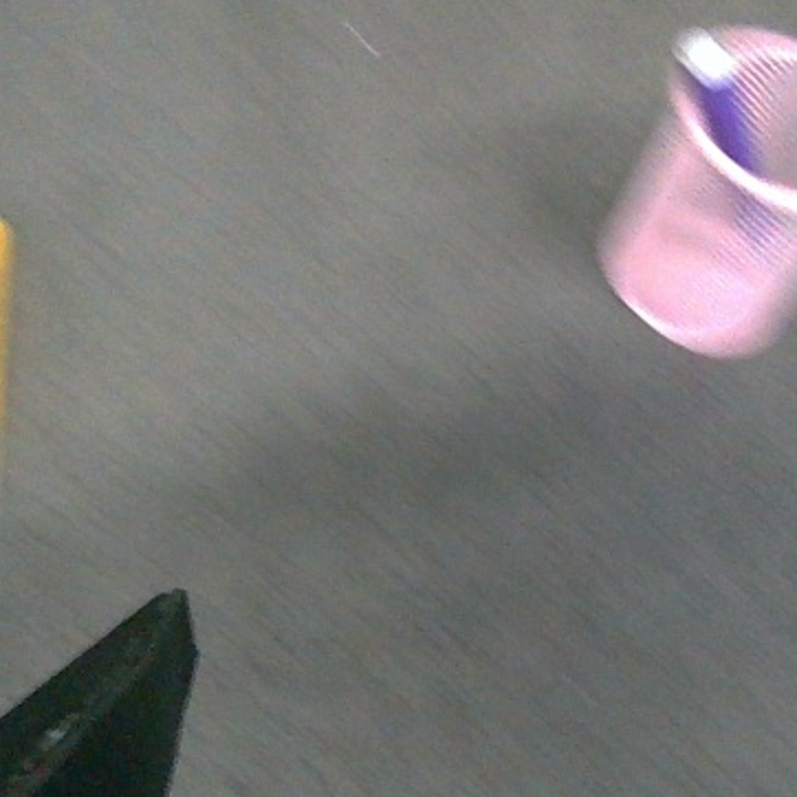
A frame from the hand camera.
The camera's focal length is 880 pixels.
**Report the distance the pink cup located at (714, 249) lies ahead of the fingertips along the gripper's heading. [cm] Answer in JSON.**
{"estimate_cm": 26.1}

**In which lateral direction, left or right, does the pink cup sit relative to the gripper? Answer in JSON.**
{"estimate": "right"}

